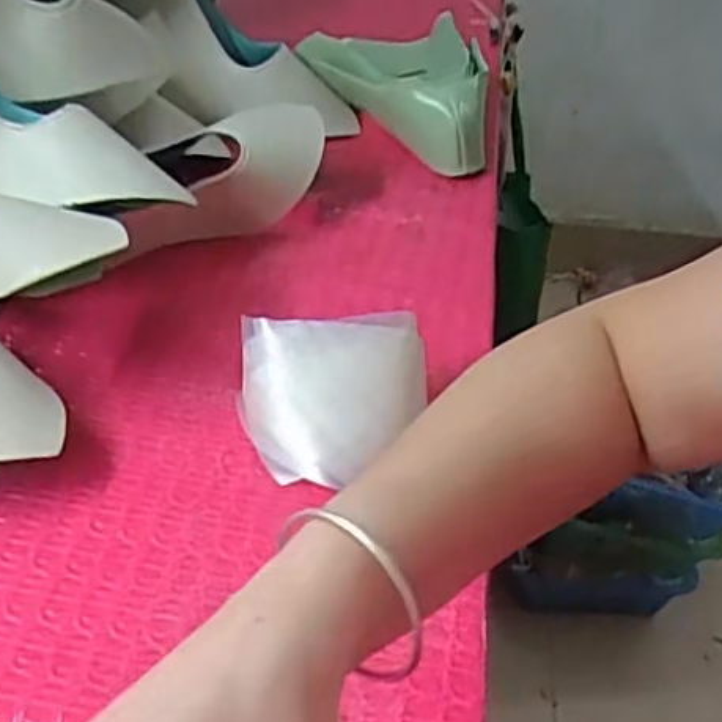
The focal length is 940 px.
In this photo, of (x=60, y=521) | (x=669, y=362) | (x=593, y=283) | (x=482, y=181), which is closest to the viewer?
(x=669, y=362)

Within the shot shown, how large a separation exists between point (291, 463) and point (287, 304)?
0.543 ft

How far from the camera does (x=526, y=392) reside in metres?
0.337

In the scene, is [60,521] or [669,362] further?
[60,521]

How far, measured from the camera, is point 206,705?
21.7 cm

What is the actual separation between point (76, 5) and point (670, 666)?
114.8cm

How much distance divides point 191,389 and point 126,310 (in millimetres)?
76

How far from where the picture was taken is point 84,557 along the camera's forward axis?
1.437ft

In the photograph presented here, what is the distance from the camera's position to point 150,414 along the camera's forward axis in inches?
20.59

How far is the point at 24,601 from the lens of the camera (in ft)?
1.366

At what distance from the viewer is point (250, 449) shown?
50.2cm

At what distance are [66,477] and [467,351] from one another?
258 millimetres

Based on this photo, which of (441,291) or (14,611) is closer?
(14,611)

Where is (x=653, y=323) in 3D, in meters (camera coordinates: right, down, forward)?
(0.113, -0.014, 0.363)

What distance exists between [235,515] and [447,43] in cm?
58.4

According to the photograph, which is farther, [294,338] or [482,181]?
[482,181]

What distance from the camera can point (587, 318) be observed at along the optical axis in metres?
0.381

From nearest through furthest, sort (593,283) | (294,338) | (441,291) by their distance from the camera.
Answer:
(294,338) → (441,291) → (593,283)

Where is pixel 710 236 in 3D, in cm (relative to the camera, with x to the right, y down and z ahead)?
(79.1, -28.1, 214.4)

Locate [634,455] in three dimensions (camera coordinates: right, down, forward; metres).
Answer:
(0.108, 0.037, 0.373)

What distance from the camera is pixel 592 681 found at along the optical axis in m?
1.292

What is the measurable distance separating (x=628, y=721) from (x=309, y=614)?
3.865ft

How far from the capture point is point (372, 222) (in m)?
0.715
